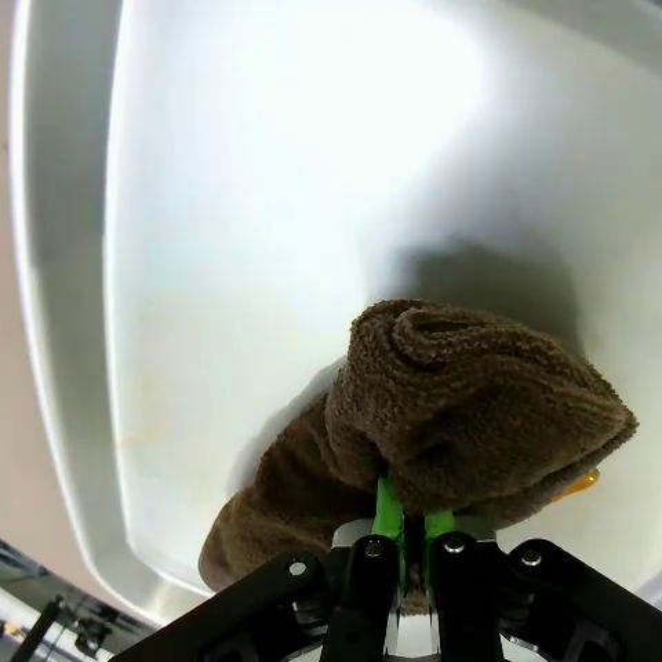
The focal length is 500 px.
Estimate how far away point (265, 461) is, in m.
0.161
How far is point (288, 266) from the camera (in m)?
0.139
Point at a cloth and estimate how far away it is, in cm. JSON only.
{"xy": [458, 400], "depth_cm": 10.7}
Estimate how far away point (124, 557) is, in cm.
26.5
